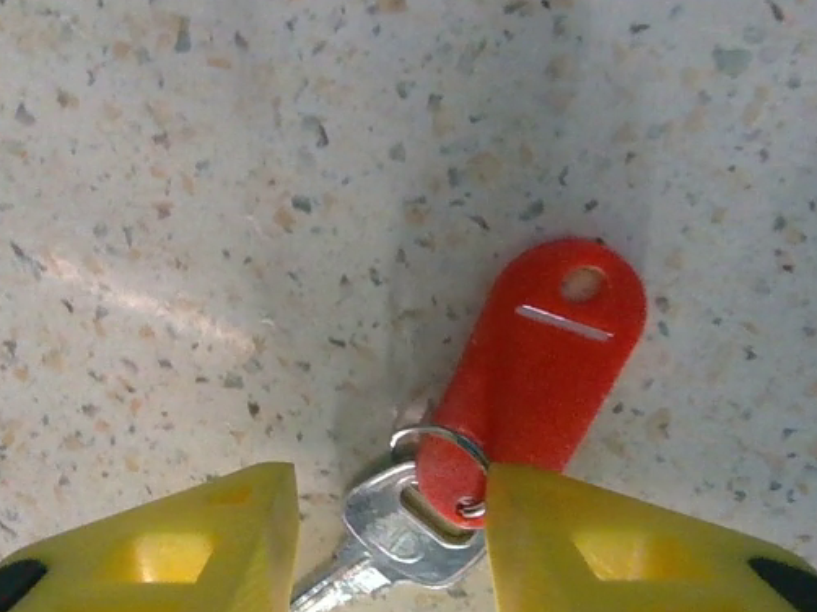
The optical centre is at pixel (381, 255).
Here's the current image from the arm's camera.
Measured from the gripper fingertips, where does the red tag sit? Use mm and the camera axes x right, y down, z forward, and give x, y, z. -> (22, -22, -5)
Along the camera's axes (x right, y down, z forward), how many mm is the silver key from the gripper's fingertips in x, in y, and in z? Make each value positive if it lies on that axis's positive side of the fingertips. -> (0, 12, 13)
